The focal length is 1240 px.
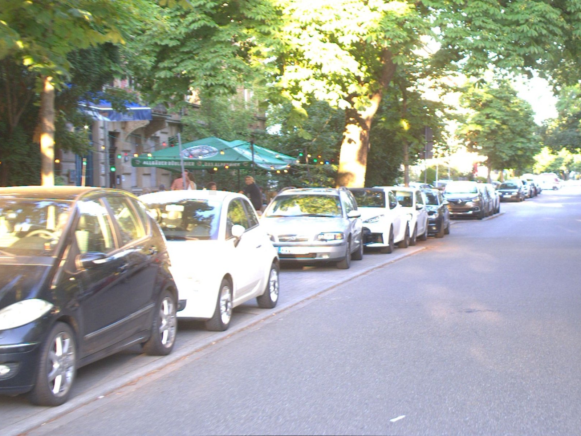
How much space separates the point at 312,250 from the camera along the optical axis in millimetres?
21708

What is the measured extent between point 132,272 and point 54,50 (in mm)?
4604

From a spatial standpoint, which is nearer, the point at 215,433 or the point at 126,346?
the point at 215,433

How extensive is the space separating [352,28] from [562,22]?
557 cm

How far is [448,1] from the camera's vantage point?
102 ft

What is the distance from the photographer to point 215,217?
45.5 ft

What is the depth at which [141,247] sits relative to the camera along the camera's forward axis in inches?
423

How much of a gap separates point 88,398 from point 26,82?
12.2 meters

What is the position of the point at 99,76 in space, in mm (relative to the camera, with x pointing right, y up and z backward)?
(-3219, 2362, -20936)

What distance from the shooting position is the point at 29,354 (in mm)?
8709

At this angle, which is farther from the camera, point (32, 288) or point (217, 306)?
point (217, 306)

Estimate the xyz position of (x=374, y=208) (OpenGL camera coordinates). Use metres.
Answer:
(1.84, 0.22, -27.42)

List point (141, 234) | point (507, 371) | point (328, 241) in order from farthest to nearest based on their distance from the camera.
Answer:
point (328, 241) → point (141, 234) → point (507, 371)

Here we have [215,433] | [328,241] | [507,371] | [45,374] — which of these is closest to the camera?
[215,433]

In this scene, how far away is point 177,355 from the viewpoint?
1141 cm

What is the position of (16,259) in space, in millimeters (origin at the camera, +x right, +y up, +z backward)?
(-2024, -306, -9189)

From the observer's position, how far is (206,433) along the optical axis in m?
7.90

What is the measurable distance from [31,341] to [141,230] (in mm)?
2368

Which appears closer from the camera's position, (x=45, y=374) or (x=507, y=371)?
(x=45, y=374)

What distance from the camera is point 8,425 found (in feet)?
27.2

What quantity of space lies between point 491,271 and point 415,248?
781 centimetres

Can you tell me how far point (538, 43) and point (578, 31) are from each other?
3184mm

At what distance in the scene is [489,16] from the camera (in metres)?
30.6
